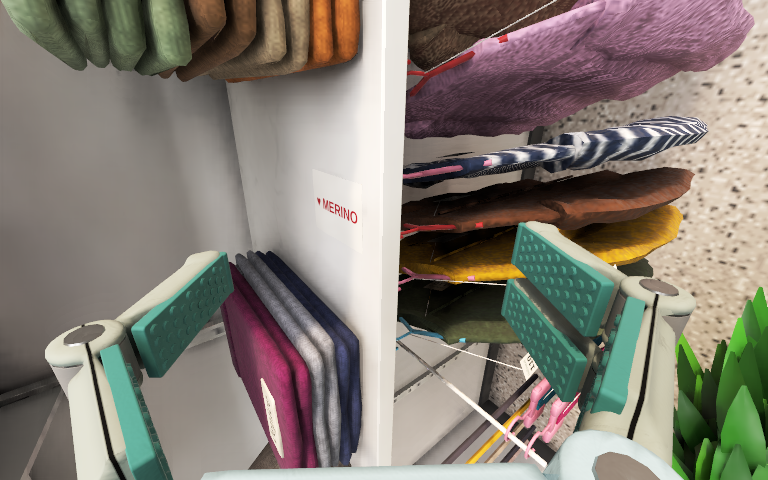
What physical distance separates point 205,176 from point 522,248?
0.425 meters

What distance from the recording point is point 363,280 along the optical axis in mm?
228

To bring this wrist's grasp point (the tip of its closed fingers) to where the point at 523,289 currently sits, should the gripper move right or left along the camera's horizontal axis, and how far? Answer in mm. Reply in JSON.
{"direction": "right", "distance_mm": 62}

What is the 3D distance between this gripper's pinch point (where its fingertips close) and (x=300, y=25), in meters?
0.123

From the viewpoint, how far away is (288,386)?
0.215m

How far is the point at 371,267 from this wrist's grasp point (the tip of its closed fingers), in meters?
0.085

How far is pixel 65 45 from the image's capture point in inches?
5.05

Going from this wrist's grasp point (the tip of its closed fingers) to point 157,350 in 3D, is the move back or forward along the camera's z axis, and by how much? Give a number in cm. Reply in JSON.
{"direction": "back", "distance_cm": 4.3}

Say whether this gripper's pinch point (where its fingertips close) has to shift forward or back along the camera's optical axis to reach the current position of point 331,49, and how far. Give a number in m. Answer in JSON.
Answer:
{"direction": "forward", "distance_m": 0.030}

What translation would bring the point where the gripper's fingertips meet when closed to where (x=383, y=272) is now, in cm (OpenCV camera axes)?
(0.5, 0.9, 8.0)

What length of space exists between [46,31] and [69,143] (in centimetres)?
31.5

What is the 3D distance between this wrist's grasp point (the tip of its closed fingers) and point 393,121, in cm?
9.3

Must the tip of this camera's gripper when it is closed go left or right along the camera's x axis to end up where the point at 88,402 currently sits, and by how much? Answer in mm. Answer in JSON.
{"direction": "left", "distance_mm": 56}

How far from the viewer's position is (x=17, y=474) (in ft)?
0.936

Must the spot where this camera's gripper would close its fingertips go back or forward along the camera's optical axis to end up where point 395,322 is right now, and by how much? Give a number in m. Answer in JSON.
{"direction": "forward", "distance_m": 0.106}

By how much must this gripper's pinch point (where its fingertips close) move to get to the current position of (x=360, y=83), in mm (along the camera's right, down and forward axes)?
(-9, -104, 48)

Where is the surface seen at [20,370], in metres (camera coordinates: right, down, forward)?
(-0.423, 0.152, 0.359)

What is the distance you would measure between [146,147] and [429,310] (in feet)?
1.335

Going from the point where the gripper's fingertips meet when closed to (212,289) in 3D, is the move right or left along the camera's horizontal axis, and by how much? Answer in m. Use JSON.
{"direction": "left", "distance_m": 0.058}

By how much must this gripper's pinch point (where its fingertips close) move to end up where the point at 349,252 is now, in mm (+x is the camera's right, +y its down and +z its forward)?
(-21, -4, 105)
